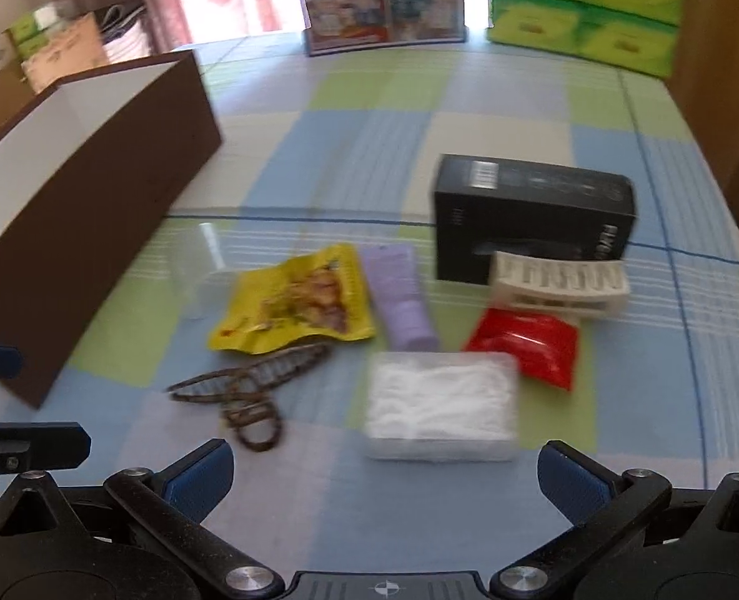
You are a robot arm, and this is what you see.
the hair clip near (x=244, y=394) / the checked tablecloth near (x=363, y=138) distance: 28.5 centimetres
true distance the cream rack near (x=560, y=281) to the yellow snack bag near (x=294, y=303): 17.1 centimetres
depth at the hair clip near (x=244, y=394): 27.3 centimetres
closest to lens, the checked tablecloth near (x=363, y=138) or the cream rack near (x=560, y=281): the cream rack
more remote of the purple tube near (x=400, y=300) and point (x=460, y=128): point (x=460, y=128)
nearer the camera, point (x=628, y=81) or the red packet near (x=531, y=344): the red packet near (x=531, y=344)
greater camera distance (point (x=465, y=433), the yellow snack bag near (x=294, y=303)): the yellow snack bag near (x=294, y=303)
